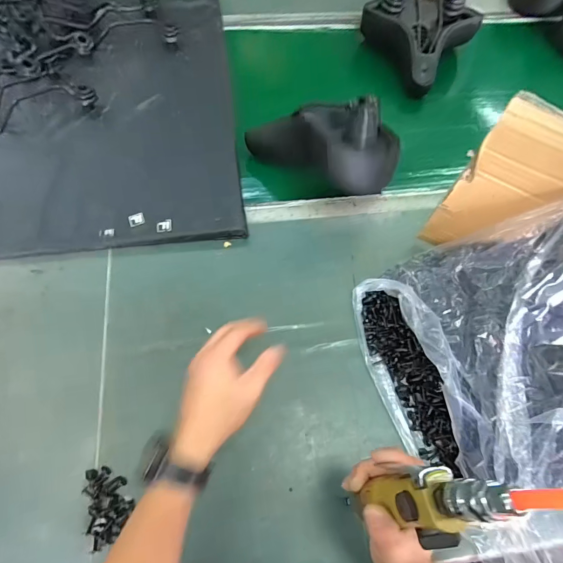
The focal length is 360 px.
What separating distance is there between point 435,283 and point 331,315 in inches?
6.02

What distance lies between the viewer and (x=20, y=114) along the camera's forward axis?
676mm

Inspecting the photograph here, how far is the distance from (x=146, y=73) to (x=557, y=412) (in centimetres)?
85.7

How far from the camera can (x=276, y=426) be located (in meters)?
0.457

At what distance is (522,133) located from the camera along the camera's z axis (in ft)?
1.308

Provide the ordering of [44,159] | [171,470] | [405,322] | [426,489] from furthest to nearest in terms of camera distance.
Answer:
1. [44,159]
2. [405,322]
3. [171,470]
4. [426,489]

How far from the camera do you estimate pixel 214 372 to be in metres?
0.339

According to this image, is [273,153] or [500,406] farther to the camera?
[273,153]

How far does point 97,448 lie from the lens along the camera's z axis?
0.432m

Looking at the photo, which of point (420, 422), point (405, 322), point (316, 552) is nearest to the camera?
point (316, 552)

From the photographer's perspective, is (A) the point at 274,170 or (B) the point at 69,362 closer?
(B) the point at 69,362

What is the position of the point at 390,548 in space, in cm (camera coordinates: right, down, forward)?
(8.7, 21.3, 26.9)

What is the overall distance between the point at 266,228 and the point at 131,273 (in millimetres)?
223

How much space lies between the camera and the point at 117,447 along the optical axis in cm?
43.5

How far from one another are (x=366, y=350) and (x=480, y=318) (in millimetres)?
150

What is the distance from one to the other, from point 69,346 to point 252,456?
29.6 centimetres

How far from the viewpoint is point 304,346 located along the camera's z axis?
50.7 cm

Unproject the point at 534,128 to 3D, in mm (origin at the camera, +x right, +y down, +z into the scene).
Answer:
(263, -157, 389)

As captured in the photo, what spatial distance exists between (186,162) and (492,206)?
0.477 m

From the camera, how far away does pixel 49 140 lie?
0.643 metres

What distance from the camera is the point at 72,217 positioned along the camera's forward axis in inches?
22.37

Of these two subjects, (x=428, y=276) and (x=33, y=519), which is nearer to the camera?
(x=33, y=519)

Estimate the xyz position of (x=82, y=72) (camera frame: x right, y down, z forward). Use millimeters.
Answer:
(-384, -399, 722)
